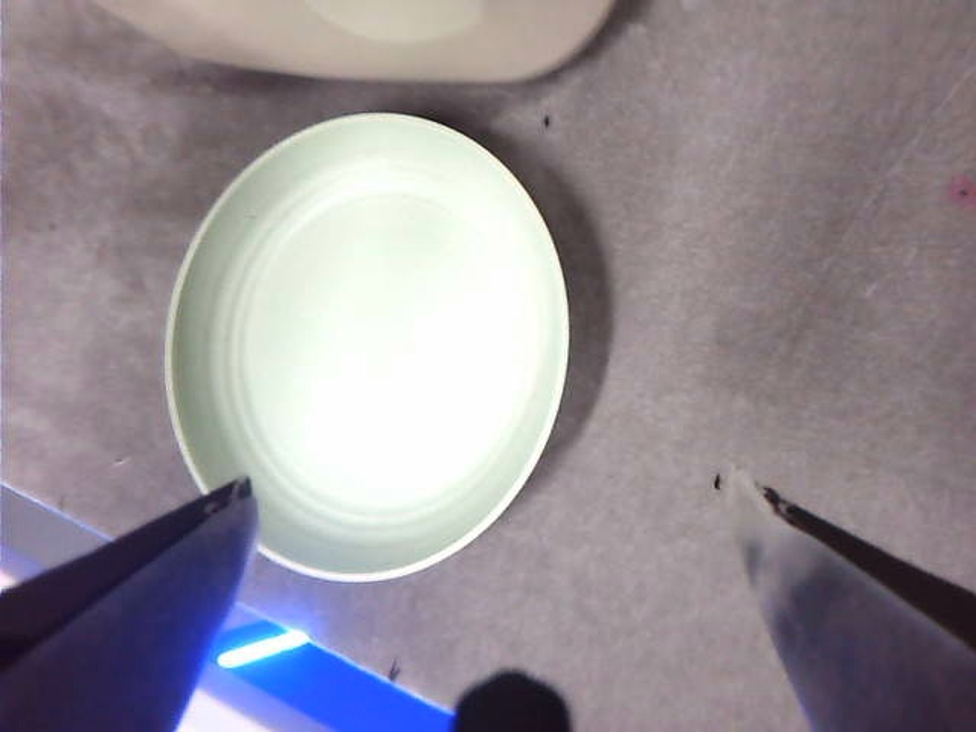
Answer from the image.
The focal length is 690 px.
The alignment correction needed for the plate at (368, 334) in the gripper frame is 6.0 cm left and 2.8 cm down.
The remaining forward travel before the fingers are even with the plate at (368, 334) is 18.1 cm.
